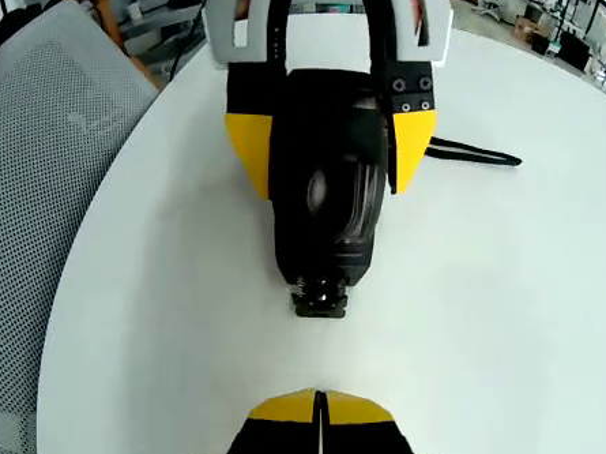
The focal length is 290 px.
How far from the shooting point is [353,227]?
10.3cm

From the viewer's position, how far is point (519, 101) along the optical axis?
0.809 feet

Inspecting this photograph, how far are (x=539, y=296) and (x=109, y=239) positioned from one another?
0.287m

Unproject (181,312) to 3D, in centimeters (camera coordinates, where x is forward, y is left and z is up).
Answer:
(14.1, 6.6, -4.5)

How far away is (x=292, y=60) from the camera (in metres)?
0.295

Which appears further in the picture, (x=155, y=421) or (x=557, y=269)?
(x=557, y=269)

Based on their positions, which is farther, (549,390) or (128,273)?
(128,273)

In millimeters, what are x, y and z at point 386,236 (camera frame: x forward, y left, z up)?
(157, -46, -5)

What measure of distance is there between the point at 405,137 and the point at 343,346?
10.0cm

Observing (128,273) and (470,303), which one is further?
(128,273)

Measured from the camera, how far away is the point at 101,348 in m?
0.130

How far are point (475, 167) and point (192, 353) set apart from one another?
22.3cm

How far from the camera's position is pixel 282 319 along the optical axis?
136 mm

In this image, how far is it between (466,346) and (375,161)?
0.335 feet

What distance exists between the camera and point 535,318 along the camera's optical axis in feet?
0.394

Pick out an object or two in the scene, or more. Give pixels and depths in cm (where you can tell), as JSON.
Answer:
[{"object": "tape measure", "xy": [326, 198], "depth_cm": 9.9}, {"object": "black cord", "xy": [469, 154]}]

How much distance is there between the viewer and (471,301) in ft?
0.430

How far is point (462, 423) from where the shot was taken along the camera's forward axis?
0.319 feet
